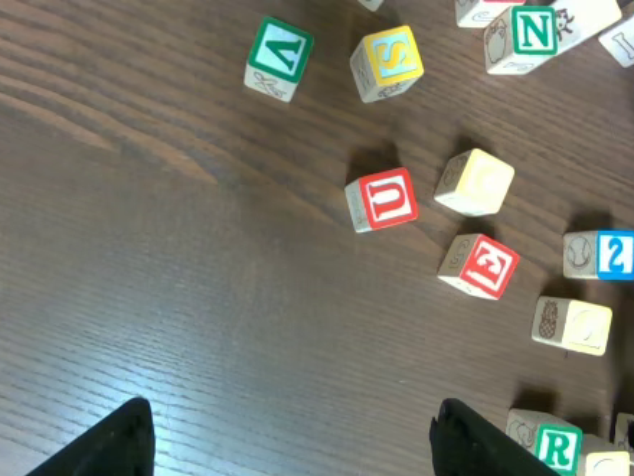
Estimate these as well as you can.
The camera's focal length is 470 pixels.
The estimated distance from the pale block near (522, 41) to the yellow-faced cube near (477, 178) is 88 mm.
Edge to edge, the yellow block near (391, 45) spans 28 mm.
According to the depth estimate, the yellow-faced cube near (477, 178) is 271 mm from the camera.
